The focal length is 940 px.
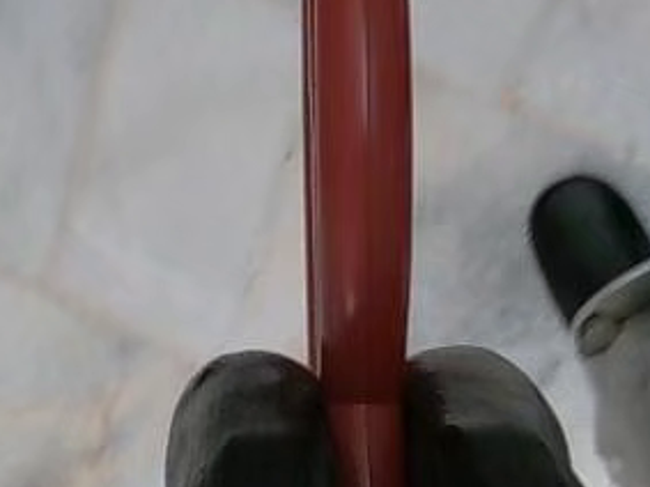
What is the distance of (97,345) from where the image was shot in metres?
0.660

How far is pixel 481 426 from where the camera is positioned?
7.5 cm

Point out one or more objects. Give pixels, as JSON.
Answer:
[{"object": "red hanger", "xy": [354, 129]}]

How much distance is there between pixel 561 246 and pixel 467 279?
6.8 centimetres

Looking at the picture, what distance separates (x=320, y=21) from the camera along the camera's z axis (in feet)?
0.298

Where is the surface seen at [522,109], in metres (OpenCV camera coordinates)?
(0.125, -0.083, 0.604)

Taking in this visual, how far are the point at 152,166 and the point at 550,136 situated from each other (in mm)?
264

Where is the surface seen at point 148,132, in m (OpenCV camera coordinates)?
(-0.121, -0.073, 0.637)

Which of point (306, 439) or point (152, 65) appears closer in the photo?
point (306, 439)

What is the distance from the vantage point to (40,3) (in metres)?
0.640

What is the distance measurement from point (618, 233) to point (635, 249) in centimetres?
1.5

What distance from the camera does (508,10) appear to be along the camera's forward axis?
0.601 m

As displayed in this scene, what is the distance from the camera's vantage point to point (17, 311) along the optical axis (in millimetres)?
667

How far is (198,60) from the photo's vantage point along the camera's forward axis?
2.058 ft

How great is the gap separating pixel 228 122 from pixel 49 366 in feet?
0.730

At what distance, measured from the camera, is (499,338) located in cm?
61.7

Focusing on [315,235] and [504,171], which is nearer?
[315,235]
